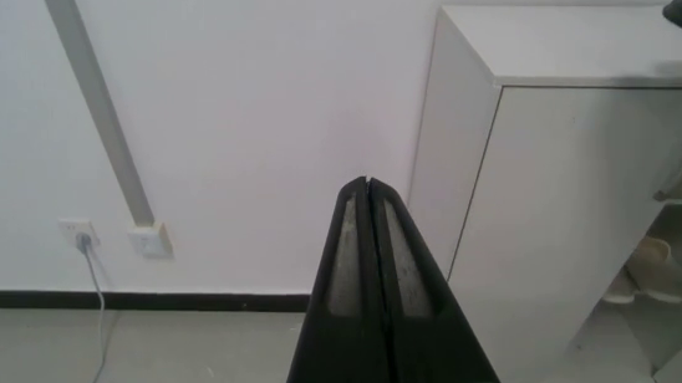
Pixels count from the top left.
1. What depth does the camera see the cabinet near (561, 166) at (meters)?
0.387 m
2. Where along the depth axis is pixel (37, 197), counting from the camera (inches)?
27.9 in
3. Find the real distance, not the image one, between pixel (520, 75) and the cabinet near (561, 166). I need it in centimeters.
10.9 cm
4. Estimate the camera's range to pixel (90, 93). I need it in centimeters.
57.3 cm
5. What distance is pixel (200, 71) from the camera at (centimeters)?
57.4 cm
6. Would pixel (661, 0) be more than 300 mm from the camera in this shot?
Yes
